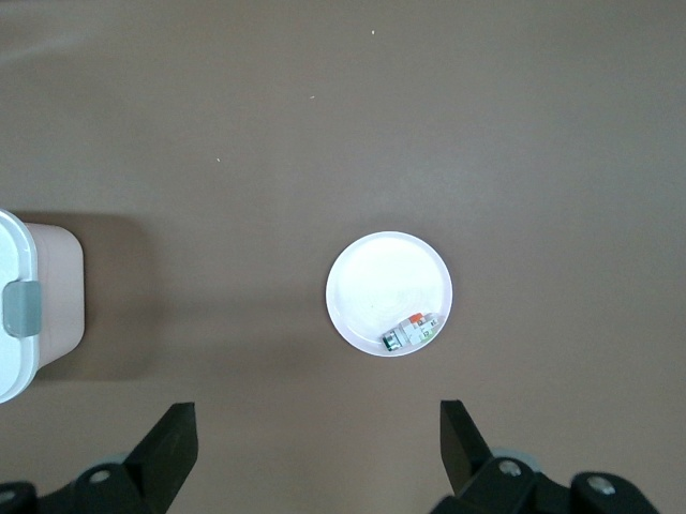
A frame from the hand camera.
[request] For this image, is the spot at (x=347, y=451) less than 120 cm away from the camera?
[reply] Yes
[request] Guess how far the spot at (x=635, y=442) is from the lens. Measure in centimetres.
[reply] 62.9 cm
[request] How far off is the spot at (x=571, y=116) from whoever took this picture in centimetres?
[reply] 60.2 cm
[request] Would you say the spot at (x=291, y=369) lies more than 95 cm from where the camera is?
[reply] No
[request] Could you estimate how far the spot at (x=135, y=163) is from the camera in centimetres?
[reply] 61.9 cm
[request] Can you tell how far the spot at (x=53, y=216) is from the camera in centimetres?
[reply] 62.6 cm
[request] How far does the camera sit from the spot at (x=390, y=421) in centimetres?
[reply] 63.5 cm
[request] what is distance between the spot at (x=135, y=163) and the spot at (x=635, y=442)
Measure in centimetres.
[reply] 87.0 cm
